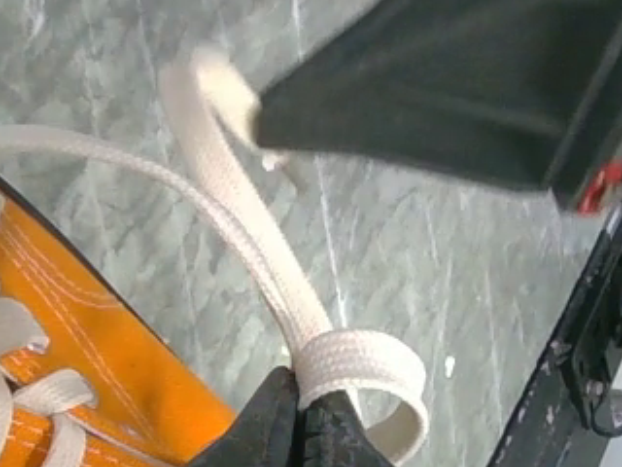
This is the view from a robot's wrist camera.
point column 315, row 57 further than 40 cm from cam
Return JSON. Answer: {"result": false}
